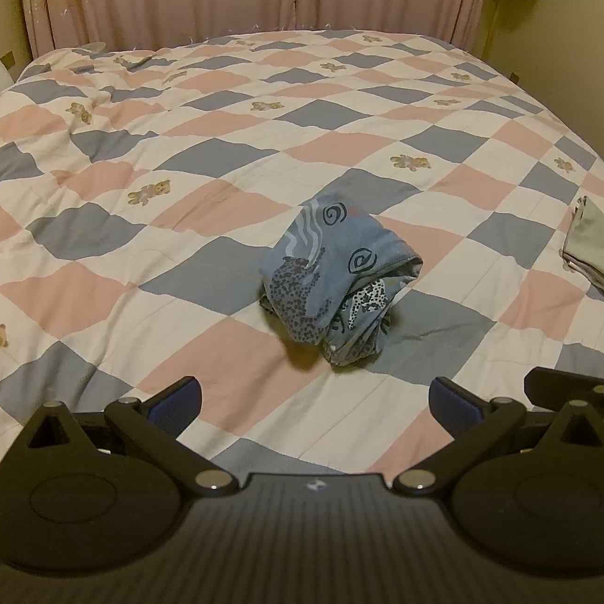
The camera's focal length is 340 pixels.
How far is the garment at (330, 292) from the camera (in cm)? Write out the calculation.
Actual size: about 15.2 cm
Endpoints: (298, 342), (378, 222)
Size in pixels = sqrt((378 - 298)^2 + (342 - 222)^2) = 144 px
Distance from the camera = focal length * actual size / size in pixels = 340 * 15.2 / 144 = 35.9 cm
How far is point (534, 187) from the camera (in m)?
0.603
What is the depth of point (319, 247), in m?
0.363
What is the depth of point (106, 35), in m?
1.226
